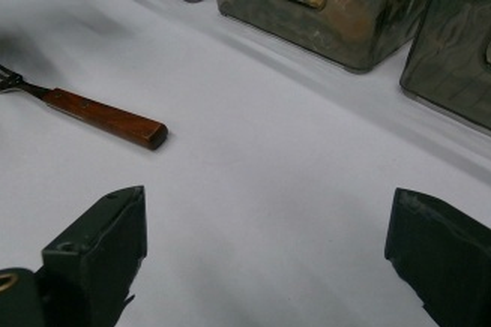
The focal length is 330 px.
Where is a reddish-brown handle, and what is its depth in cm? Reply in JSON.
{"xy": [137, 129], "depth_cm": 18.5}
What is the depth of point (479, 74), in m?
0.152
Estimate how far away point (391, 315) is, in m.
0.117
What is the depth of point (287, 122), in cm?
18.6
